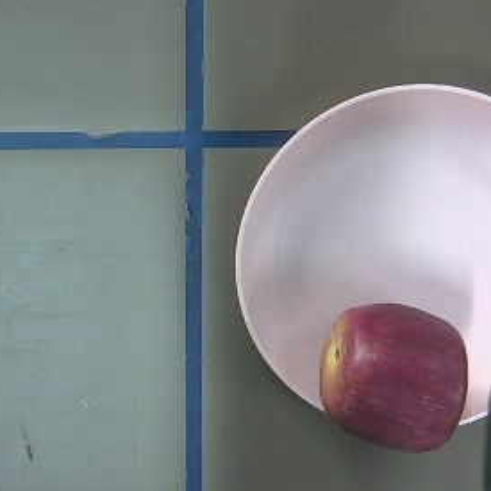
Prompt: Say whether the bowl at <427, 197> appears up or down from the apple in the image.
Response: up

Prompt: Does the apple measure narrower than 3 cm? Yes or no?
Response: No.

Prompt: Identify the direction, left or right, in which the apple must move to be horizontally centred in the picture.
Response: left

